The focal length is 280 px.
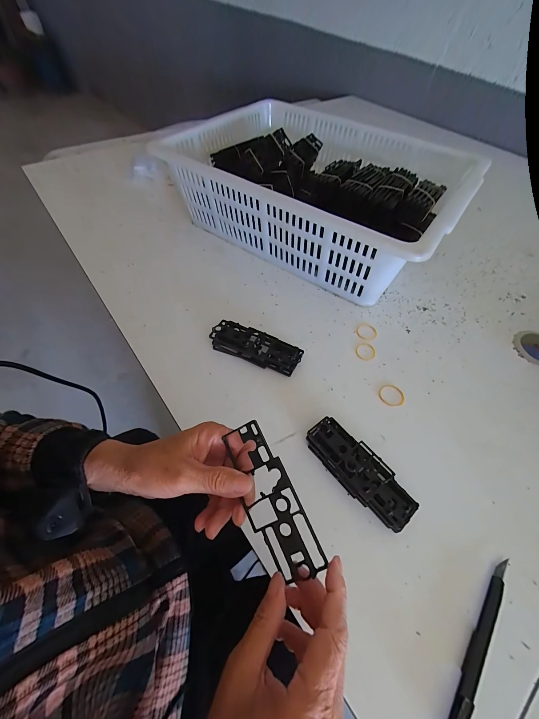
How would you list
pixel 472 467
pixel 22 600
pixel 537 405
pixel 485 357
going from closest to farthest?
pixel 22 600, pixel 472 467, pixel 537 405, pixel 485 357

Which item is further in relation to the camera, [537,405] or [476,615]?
[537,405]

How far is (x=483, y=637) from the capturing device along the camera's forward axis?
24.0 centimetres

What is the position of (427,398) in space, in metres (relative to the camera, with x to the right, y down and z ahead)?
(0.212, 0.052, 0.374)

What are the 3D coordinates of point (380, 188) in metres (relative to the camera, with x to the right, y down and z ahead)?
(0.200, -0.307, 0.501)

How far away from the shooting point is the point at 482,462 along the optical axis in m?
0.329

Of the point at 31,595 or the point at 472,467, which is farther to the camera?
the point at 472,467

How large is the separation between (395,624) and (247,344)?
32.3cm

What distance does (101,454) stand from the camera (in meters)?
0.239

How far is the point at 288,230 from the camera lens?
435 mm

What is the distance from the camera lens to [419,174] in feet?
1.840

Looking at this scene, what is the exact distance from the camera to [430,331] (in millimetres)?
445

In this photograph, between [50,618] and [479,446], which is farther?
[479,446]

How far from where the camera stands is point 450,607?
251 mm

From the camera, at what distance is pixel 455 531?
0.288 m

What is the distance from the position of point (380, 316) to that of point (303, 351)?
154 millimetres

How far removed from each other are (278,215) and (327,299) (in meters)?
0.152

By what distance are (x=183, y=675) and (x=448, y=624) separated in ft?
0.903

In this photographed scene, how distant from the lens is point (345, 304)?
47.1 centimetres

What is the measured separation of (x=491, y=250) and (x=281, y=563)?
0.705m

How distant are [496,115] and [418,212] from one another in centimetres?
89.2

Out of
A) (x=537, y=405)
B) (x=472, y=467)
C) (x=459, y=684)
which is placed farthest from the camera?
(x=537, y=405)

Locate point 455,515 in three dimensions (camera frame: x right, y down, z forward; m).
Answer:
(0.198, 0.165, 0.297)
